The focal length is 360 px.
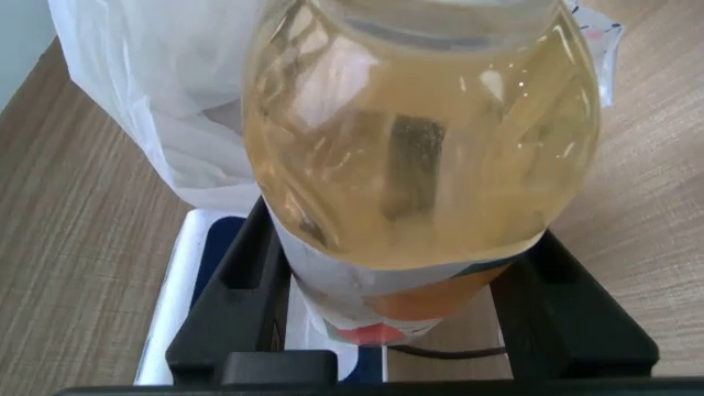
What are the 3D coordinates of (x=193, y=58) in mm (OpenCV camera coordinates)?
(-106, -93, 242)

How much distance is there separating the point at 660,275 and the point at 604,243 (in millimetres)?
53

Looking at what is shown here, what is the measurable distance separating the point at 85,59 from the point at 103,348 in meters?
0.139

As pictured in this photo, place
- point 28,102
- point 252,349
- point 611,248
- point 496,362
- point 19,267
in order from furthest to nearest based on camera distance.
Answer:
point 611,248, point 496,362, point 28,102, point 19,267, point 252,349

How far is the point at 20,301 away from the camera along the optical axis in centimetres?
16.3

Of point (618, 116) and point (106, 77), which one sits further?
point (618, 116)

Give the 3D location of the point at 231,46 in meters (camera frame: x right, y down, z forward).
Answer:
(-0.083, -0.105, 0.252)

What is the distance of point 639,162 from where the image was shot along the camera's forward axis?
322mm

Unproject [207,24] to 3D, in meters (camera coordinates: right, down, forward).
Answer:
(-0.093, -0.113, 0.235)

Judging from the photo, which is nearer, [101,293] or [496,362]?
[101,293]

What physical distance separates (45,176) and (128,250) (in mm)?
60

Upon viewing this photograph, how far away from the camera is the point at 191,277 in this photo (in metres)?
0.149

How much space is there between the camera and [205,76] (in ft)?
0.822

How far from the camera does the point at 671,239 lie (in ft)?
0.942

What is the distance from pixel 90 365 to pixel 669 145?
16.97 inches

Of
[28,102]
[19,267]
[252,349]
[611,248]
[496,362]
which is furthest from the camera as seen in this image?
[611,248]

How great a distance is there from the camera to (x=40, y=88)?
0.215 meters

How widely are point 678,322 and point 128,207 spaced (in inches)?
15.46

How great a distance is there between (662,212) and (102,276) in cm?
40.5

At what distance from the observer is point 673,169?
0.971 ft

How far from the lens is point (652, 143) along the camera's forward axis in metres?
0.314

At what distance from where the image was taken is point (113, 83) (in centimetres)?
17.4

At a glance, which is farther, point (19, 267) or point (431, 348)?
point (431, 348)
